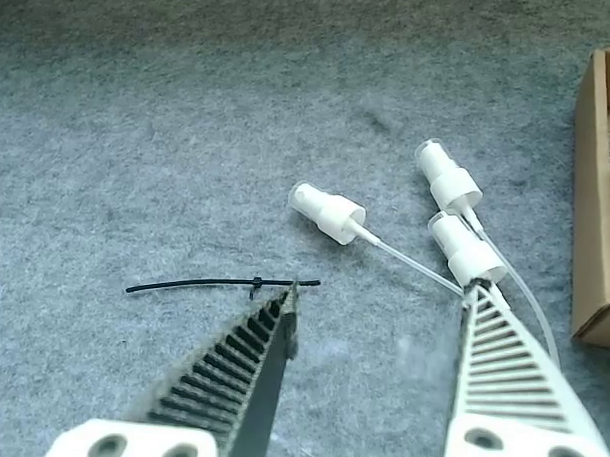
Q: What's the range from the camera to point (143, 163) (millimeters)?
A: 307 millimeters.
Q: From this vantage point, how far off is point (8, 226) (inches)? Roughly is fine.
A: 12 inches.
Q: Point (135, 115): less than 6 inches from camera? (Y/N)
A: N.
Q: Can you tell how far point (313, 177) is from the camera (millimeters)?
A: 278 millimeters.
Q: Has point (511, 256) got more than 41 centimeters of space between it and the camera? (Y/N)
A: N.
